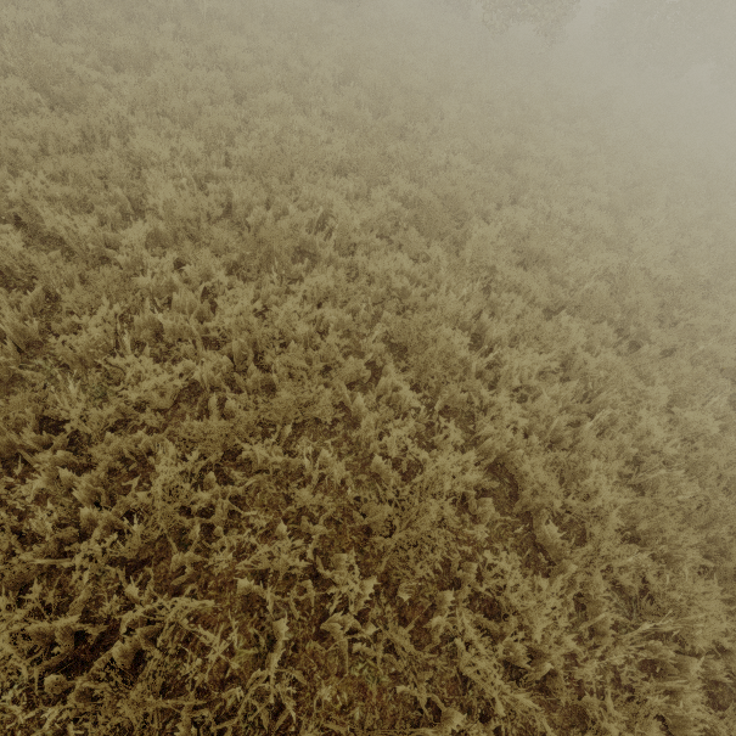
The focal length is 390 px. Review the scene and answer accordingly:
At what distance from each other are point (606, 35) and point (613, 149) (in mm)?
13353

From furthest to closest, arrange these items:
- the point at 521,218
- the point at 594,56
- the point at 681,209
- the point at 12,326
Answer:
1. the point at 594,56
2. the point at 681,209
3. the point at 521,218
4. the point at 12,326

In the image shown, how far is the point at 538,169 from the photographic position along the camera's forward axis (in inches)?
317

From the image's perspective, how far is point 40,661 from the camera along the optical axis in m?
2.69

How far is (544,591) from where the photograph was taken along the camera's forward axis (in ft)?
10.3

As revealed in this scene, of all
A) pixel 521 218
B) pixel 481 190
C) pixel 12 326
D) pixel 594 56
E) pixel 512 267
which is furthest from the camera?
pixel 594 56

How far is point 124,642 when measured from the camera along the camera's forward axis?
111 inches

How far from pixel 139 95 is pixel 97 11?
14.5 feet

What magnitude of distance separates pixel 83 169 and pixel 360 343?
4115mm

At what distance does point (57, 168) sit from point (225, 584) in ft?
19.1

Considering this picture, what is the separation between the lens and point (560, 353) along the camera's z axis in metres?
5.00

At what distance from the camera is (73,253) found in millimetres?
4886

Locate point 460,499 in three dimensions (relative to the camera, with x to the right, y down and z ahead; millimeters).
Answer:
(935, 1324, 3901)

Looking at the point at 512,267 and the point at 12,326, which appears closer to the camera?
the point at 12,326

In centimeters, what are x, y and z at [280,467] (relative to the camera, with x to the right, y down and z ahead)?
(-79, 90, 354)

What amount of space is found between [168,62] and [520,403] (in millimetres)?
8668

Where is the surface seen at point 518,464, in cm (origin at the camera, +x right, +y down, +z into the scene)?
(158, 101, 405)

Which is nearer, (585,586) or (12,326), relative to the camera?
(585,586)

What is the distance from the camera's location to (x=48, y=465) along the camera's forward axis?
3.26m

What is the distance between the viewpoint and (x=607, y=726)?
102 inches

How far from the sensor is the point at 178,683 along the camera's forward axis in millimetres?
2755

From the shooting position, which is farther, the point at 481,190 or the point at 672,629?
the point at 481,190

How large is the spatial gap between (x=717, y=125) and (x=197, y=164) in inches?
765
